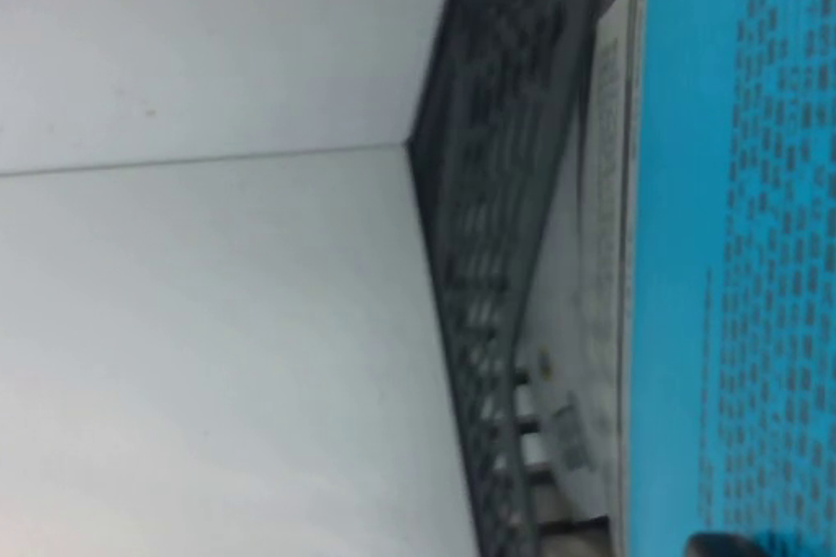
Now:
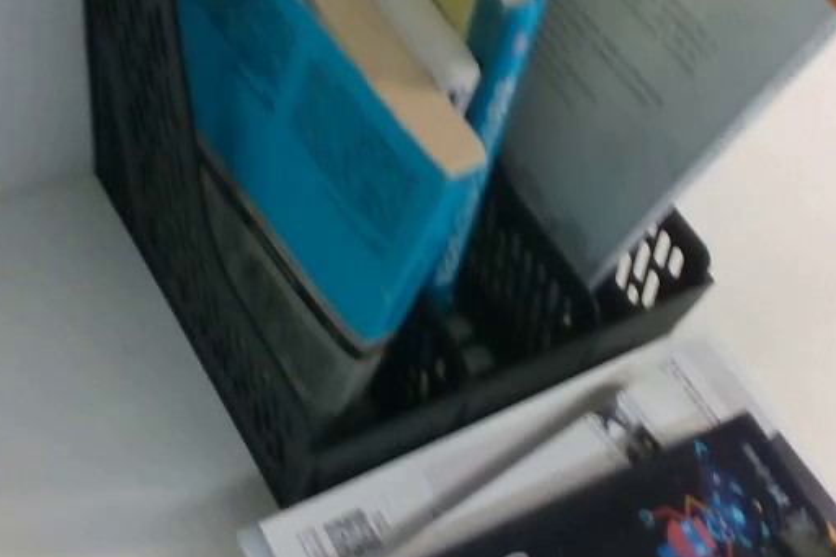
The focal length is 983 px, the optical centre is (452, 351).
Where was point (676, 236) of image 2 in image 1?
out of view
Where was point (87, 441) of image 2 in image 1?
[316, 497]
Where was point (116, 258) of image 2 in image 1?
[405, 279]
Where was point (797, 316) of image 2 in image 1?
out of view
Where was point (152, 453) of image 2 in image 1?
[377, 531]
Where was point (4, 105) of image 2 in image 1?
[337, 95]
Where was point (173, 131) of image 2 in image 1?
[515, 256]
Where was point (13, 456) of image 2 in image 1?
[240, 493]
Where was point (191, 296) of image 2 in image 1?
[470, 384]
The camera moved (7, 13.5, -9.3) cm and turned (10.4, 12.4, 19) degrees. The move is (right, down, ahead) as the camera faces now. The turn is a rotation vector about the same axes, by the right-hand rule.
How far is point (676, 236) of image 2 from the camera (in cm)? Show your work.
In image 1: out of view, so can't triangulate
Estimated depth ≈ 57.1 cm
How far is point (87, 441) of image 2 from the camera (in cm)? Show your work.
In image 1: (316, 497)
Lens distortion: small
Without the rotation = (316, 497) rotated by (-10.4, -12.4, -19) degrees = (173, 775)
Parallax in y = 775 − 441 = 334 px
Pixels from centre = 775 − 351 = 424 px
Depth = (focal length × move down − pixels from centre × move ahead) ÷ parallax = (983 × 13.5 − 424 × (-9.3)) ÷ 334 = (13270.5 − (-3943.2)) ÷ 334 = 17213.7 ÷ 334 = 51.5 cm
